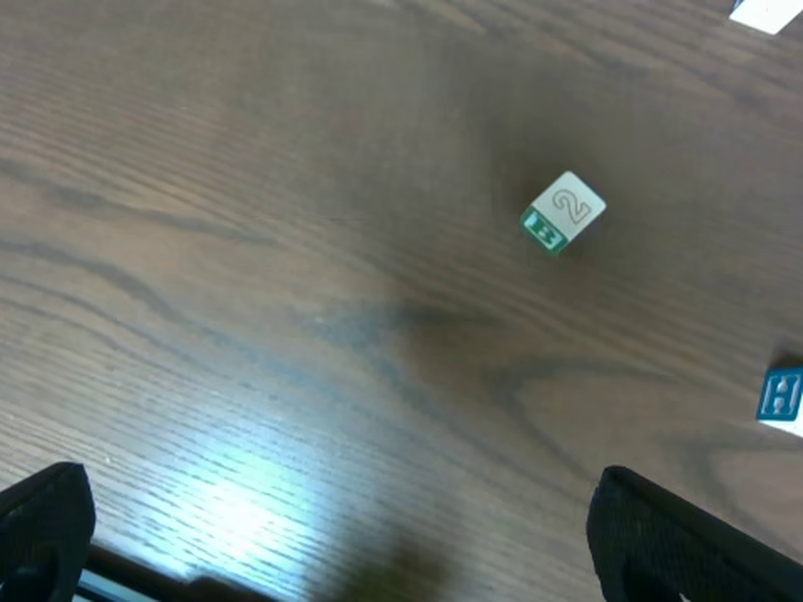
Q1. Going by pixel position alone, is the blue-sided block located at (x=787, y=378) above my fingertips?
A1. yes

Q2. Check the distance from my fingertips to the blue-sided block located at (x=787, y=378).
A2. 31.1 centimeters

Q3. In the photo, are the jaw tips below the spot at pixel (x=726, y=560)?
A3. no

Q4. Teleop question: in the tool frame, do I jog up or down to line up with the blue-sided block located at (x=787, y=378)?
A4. down

